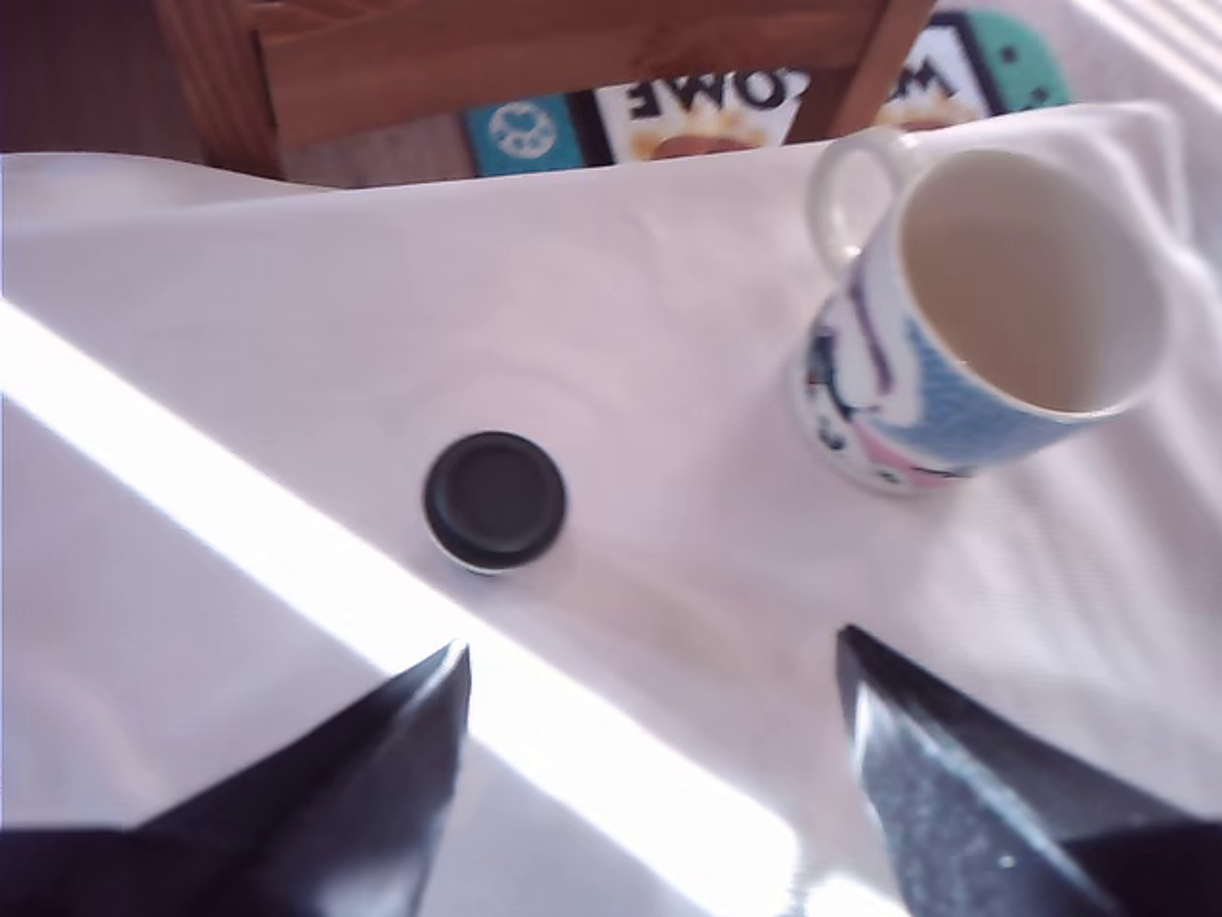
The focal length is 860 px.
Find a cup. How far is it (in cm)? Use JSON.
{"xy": [995, 323], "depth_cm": 28.2}
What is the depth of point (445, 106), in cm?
34.9
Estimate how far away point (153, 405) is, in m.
0.245
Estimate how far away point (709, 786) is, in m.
0.251
